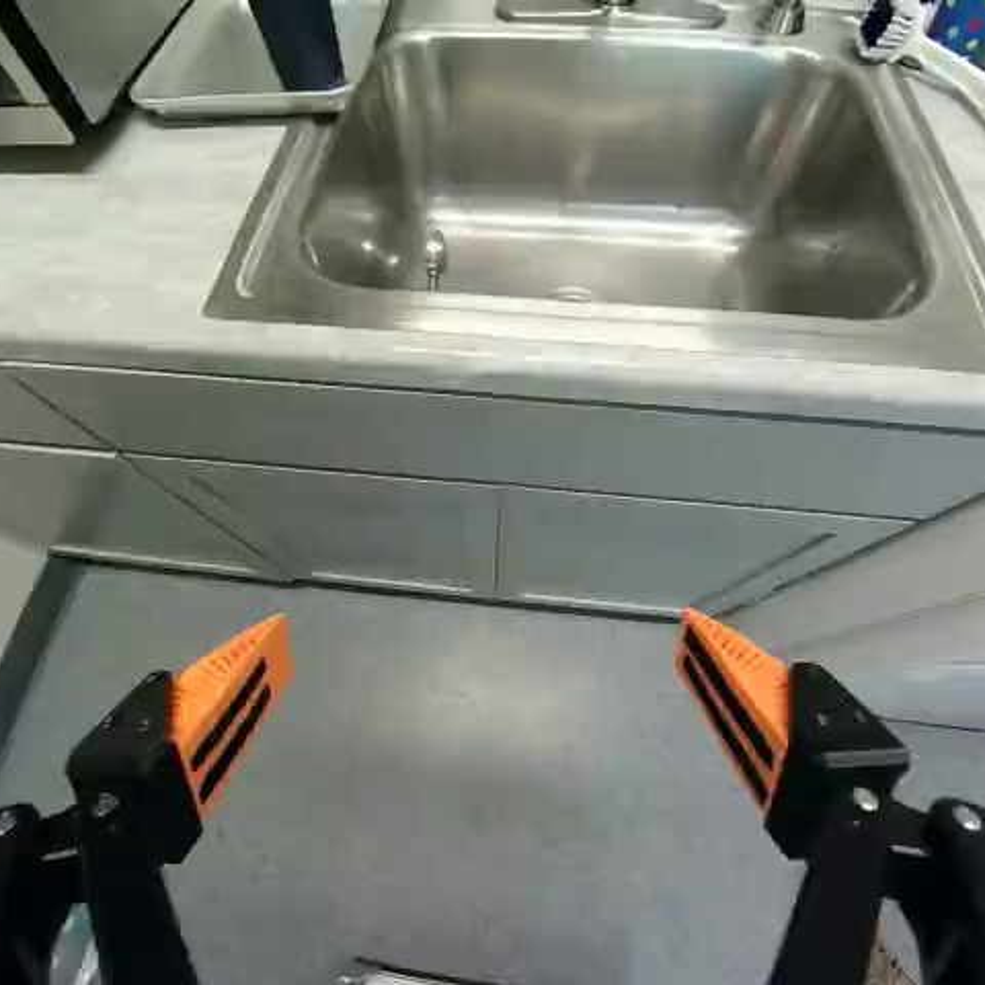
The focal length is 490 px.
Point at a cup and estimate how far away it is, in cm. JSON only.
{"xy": [298, 40], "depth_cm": 46.0}
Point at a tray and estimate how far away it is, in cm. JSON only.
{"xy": [212, 62], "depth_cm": 50.5}
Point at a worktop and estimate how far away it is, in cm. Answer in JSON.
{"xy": [37, 226], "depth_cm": 43.9}
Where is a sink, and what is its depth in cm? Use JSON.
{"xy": [624, 163], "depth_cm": 64.5}
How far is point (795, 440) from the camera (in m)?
0.406
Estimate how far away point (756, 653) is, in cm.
14.8
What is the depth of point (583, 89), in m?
0.583
